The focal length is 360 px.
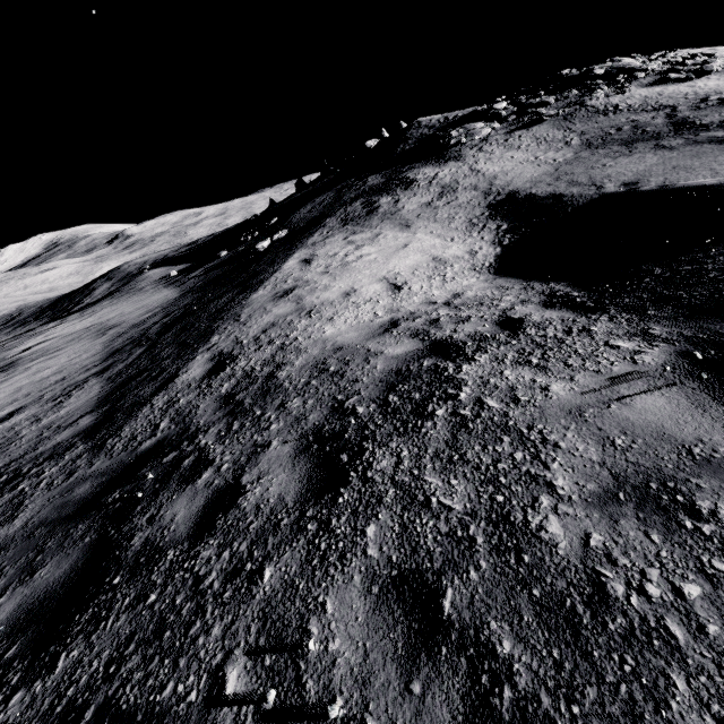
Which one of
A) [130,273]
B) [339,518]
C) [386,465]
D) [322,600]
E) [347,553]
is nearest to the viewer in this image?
[322,600]

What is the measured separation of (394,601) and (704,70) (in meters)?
30.2

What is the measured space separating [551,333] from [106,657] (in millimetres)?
4846

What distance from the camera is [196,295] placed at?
14.4 meters

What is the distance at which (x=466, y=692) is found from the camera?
4.98ft

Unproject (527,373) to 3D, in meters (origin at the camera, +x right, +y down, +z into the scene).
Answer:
(1.56, 0.11, 3.42)

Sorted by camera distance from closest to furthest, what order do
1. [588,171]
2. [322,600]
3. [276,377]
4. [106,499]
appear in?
[322,600] < [106,499] < [276,377] < [588,171]

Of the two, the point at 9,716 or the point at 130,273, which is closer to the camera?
the point at 9,716

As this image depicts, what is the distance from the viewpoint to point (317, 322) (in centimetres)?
695

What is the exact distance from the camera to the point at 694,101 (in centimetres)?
1616

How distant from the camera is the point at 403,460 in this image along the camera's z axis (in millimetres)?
2883

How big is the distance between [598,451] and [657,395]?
2.63 ft

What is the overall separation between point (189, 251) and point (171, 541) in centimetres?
5969

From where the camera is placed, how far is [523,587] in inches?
70.7

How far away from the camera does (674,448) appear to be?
218cm

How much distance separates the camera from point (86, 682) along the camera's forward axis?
2143 mm

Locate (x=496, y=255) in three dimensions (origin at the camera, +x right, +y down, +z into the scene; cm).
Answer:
(363, -290, 980)

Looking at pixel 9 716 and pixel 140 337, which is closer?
pixel 9 716

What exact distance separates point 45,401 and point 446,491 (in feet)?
33.1

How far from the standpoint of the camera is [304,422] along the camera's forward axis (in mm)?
3936

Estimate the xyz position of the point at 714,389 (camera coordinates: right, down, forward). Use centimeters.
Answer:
(253, 20, 260)

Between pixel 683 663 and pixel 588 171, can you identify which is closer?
pixel 683 663

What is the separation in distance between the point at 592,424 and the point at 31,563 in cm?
502
